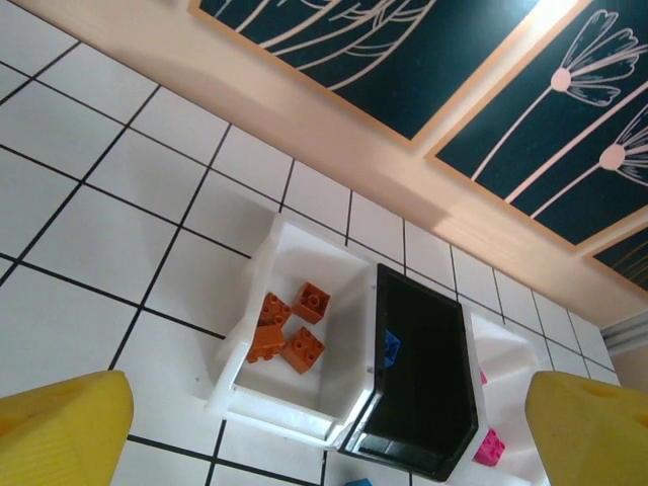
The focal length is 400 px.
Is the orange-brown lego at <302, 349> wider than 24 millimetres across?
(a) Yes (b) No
a
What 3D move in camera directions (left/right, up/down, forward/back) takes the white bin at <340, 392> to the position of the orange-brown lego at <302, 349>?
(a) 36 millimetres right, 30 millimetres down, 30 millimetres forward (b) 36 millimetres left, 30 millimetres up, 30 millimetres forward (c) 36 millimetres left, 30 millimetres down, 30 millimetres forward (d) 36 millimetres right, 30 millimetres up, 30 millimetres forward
b
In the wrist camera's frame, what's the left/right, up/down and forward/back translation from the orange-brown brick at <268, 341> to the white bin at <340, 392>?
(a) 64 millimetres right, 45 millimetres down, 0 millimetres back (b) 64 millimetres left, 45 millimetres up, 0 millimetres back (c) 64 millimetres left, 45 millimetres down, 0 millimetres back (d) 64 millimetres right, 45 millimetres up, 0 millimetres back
a
